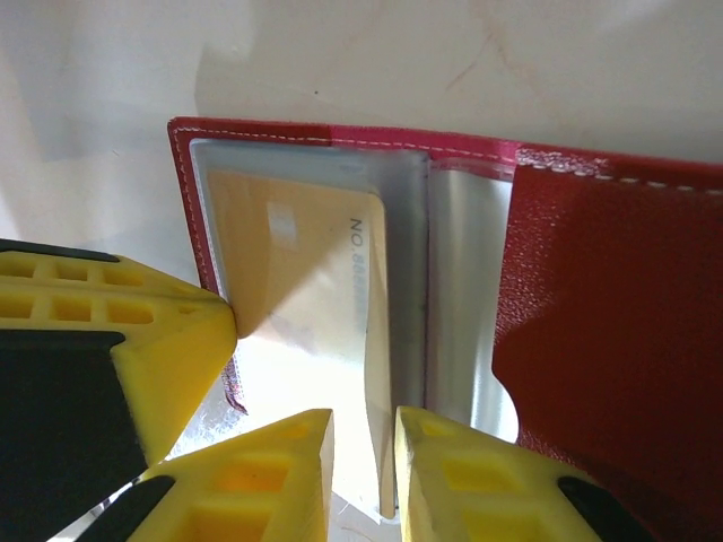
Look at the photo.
<question>Going by the image alone, is the holder at pixel <610, 317> on the right or the left of the card at pixel <295, 272>?
(A) left (B) right</question>
<answer>B</answer>
<question>As seen in this image, should the gripper go up or down to move away from the holder at pixel <610, 317>?
(A) down (B) up</question>
<answer>A</answer>
<question>Does a forward move of 0.9cm take the gripper's fingertips past the card at pixel <295, 272>?
(A) Yes (B) No</question>
<answer>B</answer>
<question>Relative to where the holder at pixel <610, 317> is, is the card at pixel <295, 272> farther from the lens or closer to it?
(A) closer (B) farther</question>
<answer>B</answer>
